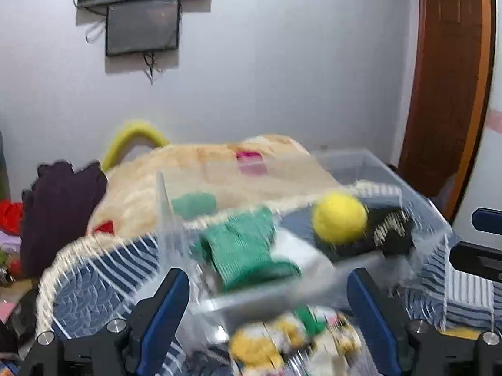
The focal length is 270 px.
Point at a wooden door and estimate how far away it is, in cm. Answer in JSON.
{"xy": [446, 76], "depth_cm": 157.7}
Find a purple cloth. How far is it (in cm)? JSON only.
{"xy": [60, 209], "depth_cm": 53.1}
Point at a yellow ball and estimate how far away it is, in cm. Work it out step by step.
Location: (339, 216)
Opposite edges: (311, 218), (367, 218)
Size in pixels = 367 - 311 = 56 px
Physical size ≈ 5.0 cm
Depth = focal length × physical size / size in pixels = 270 × 5.0 / 56 = 24.1 cm
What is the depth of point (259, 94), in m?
1.560
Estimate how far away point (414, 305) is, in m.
0.230
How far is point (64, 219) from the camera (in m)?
0.528
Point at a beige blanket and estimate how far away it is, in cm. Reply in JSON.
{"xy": [190, 170], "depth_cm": 26.3}
